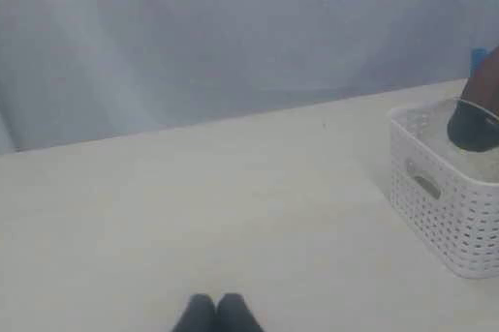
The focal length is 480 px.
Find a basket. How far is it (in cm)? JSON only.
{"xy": [464, 209], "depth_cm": 35.2}
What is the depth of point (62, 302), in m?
0.392
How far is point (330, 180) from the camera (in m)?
0.503
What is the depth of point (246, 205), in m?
0.480
